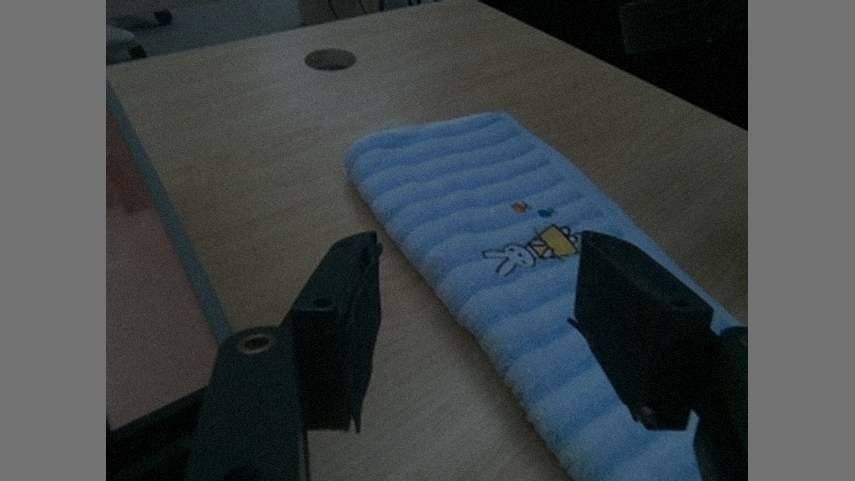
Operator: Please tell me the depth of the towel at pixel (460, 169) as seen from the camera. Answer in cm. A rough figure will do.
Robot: The towel at pixel (460, 169) appears at a camera distance of 29 cm.
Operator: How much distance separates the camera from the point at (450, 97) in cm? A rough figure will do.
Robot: The estimated depth of the point at (450, 97) from the camera is 39 cm.
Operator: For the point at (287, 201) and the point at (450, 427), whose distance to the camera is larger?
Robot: Of the point at (287, 201) and the point at (450, 427), the more remote from the camera is the point at (287, 201).
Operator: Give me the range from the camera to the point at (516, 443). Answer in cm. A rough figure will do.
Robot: The camera is separated from the point at (516, 443) by 19 cm.
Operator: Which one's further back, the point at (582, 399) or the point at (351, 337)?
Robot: Checking the point at (582, 399) against the point at (351, 337), the farther from the camera turns out to be the point at (582, 399).
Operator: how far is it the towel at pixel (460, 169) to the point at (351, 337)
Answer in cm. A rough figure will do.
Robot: The actual distance between the towel at pixel (460, 169) and the point at (351, 337) is close to 22 cm.
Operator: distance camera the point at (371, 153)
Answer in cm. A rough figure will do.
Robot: The distance between the lens and the point at (371, 153) is 28 cm.
